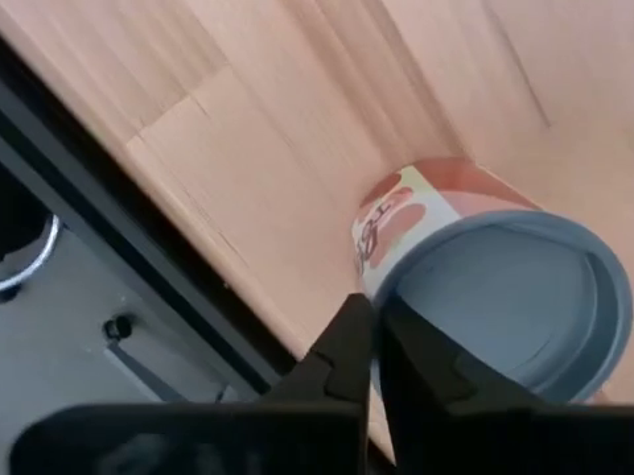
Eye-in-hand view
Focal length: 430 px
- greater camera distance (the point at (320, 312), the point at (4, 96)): the point at (320, 312)
